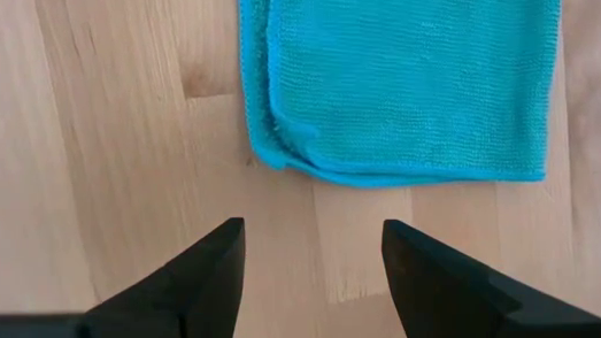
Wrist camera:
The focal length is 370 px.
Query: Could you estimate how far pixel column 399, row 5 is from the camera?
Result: 16.5cm
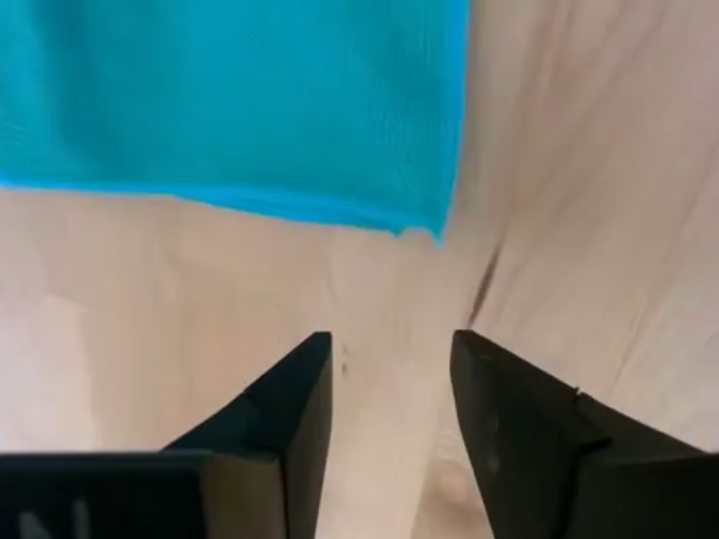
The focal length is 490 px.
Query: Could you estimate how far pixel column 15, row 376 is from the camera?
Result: 20.8cm
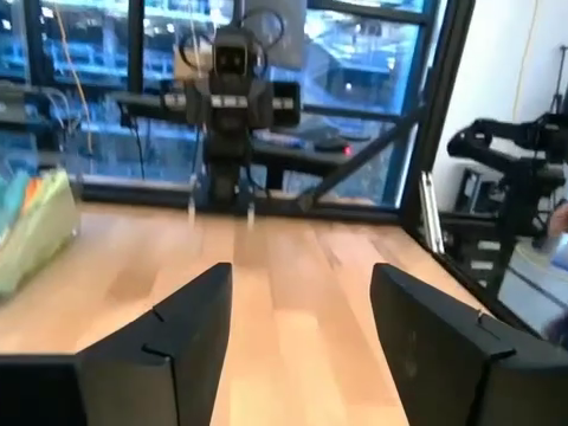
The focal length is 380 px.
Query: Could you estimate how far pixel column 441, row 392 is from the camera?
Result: 7.1cm
